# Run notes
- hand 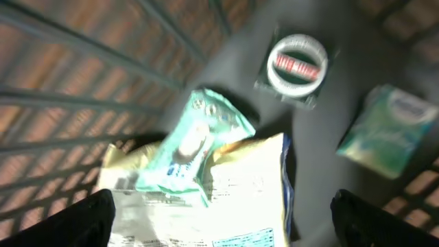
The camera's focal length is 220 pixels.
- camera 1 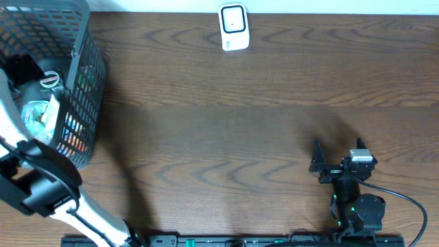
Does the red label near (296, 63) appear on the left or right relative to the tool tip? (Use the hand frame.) Right
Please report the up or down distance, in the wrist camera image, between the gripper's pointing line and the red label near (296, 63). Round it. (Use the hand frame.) 3 cm up
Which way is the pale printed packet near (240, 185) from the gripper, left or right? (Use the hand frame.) Right
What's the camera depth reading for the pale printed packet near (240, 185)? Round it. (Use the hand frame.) 22 cm
